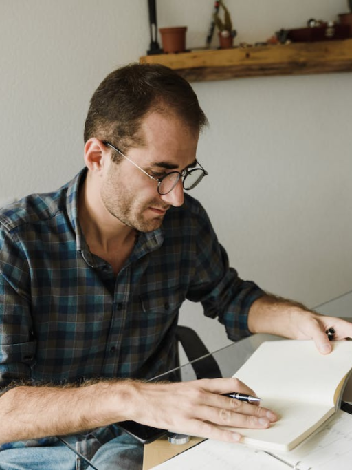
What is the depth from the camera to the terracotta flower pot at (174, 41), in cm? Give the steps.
Opposite edges: (158, 30), (187, 30)
Actual span across the line of sight ≈ 9.3 cm
Apparent span = 187 - 158 = 29 px
Focal length ≈ 590 px
Distance from the camera = focal length · actual span / apparent span = 590 · 9.3 / 29 = 189.2 cm
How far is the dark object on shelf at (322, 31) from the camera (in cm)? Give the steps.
Opposite edges: (287, 36), (349, 30)
Actual span across the line of sight ≈ 23.2 cm
Apparent span = √((349 - 287)² + (36 - 30)²) = 62 px
Distance from the camera = focal length · actual span / apparent span = 590 · 23.2 / 62 = 220.8 cm
